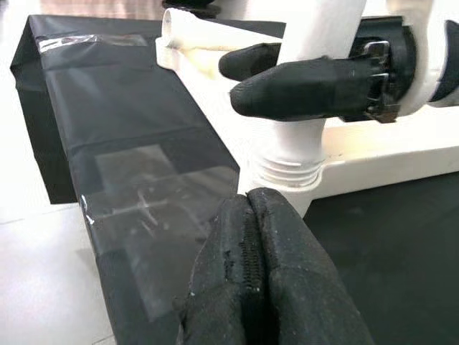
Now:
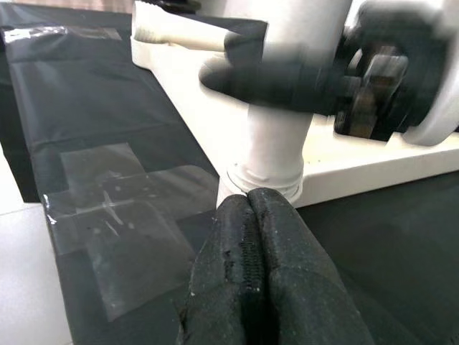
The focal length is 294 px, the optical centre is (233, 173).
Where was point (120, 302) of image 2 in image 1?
[159, 301]
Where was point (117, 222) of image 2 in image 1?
[153, 223]
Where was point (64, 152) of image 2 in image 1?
[98, 154]
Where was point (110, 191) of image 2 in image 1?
[144, 192]
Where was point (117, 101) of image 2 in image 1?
[146, 105]
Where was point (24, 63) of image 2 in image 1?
[58, 70]
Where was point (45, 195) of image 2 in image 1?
[83, 196]
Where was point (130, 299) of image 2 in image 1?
[168, 299]
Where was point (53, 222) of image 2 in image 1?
[91, 222]
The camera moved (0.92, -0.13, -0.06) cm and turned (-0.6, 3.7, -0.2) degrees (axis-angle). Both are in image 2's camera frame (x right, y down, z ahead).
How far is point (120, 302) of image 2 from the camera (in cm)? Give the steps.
In image 1: (159, 301)
Lens distortion: small
Corrected for the turn = (159, 301) rotated by (0.6, -3.7, 0.2) degrees = (138, 299)
Shift in x = 138 − 120 = 18 px
Pixels from centre = 138 − 233 = -95 px
Depth = (focal length × move right − pixels from centre × move ahead) / shift = (294 × 0.92 − (-95) × (-0.06)) / 18 = (270.48 − 5.7) / 18 = 264.78 / 18 = 14.7 cm
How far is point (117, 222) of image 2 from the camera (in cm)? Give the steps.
In image 1: (153, 223)
Lens distortion: small
Corrected for the turn = (153, 223) rotated by (0.6, -3.7, 0.2) degrees = (132, 220)
Shift in x = 132 − 117 = 15 px
Pixels from centre = 132 − 233 = -101 px
Depth = (focal length × move right − pixels from centre × move ahead) / shift = (294 × 0.92 − (-101) × (-0.06)) / 15 = (270.48 − 6.06) / 15 = 264.42 / 15 = 17.6 cm
